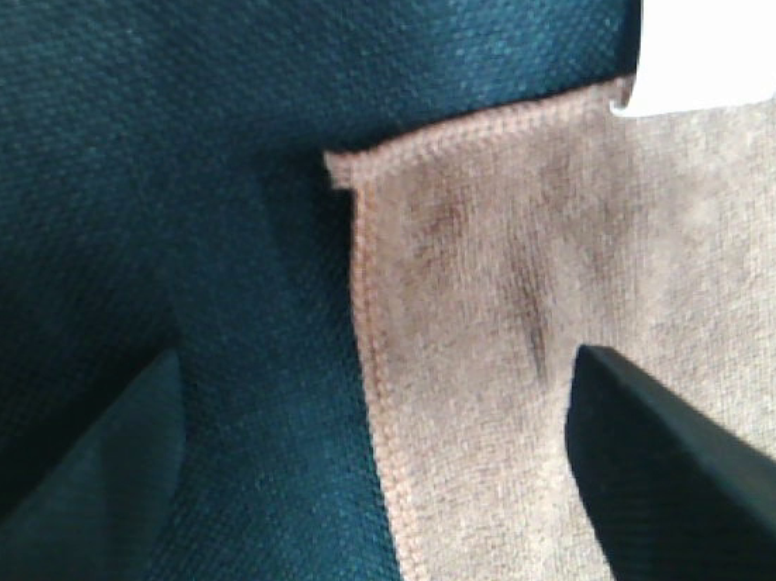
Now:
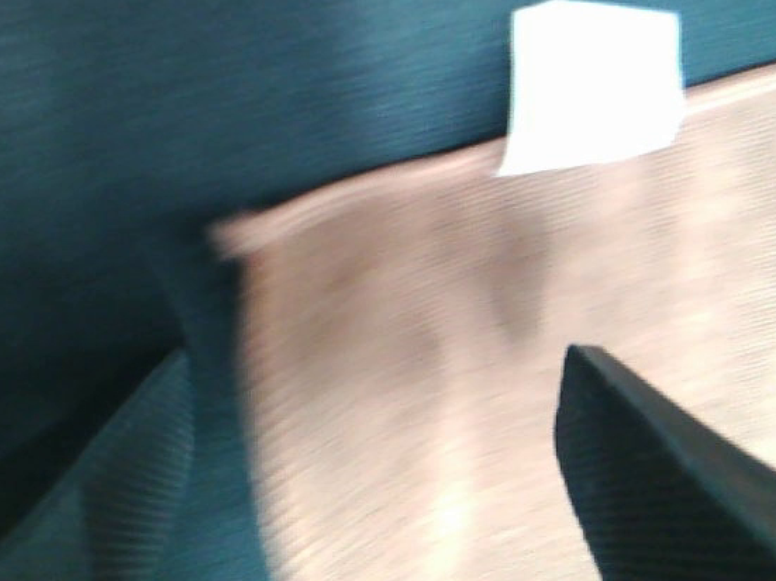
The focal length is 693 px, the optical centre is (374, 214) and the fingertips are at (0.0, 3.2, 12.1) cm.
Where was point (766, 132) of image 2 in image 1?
out of view
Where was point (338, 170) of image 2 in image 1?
[453, 108]
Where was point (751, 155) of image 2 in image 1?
out of view
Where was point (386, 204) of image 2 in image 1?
[498, 145]
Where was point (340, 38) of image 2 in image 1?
out of view
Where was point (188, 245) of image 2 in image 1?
[301, 175]
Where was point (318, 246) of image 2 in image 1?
[426, 185]
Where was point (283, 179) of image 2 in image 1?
[397, 115]
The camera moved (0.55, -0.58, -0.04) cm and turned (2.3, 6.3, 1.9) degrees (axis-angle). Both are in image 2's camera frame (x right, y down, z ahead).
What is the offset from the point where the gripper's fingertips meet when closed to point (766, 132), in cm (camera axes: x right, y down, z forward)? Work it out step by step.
In image 1: out of view, so can't triangulate
Depth by eye ≈ 14.6 cm
Right of the camera = (x − centre x) × depth / focal length = (766 − 374) × 14.6 / 693 = 8.3 cm
Down from the camera = (y − centre y) × depth / focal length = (132 − 214) × 14.6 / 693 = -1.7 cm
From the fingertips = (right, down, depth) − fingertips = (8.3, -1.7, 14.6) − (0.0, 3.2, 12.1) = (8.3, -4.9, 2.5) cm
Between the fingers? no
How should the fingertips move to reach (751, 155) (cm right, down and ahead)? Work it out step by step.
In image 1: out of view, so can't triangulate
Depth by eye ≈ 14.6 cm
Right of the camera = (x − centre x) × depth / focal length = (751 − 374) × 14.6 / 693 = 7.9 cm
Down from the camera = (y − centre y) × depth / focal length = (155 − 214) × 14.6 / 693 = -1.2 cm
From the fingertips = (right, down, depth) − fingertips = (7.9, -1.2, 14.6) − (0.0, 3.2, 12.1) = (7.9, -4.4, 2.5) cm
Between the fingers? no
